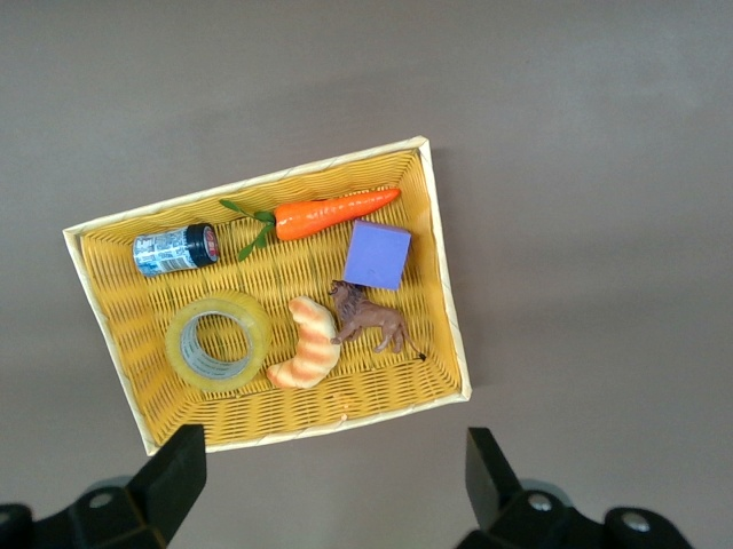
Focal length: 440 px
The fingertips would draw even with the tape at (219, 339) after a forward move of 384 mm.
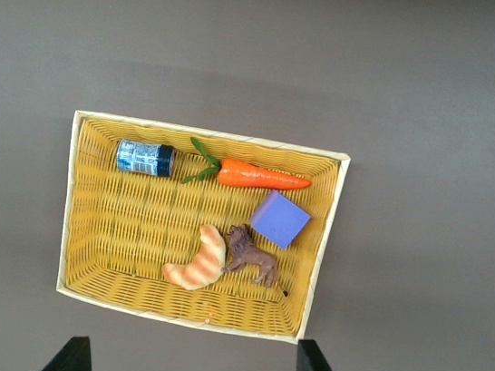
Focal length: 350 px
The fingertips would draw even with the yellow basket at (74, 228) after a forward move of 379 mm.
